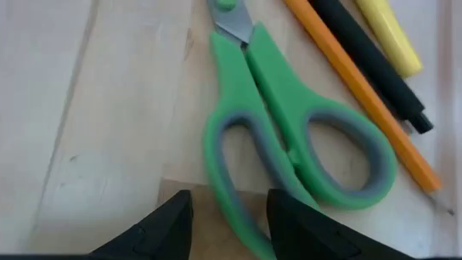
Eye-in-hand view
1. How much should the end effector move right or left, up or down, and forward or back to get to the orange pencil? Answer in a sentence.
It needs 58 mm to the right, 40 mm up and 23 mm forward.
2. In gripper-forward terms, how far away is the black pen from the tips? Tell me briefly.
About 29 mm.
3. distance from fingertips to the yellow marker? Tell me briefly.
104 mm.
4. So is the black pen left of the fingers, or right of them? Answer in a sentence.
I'm going with right.
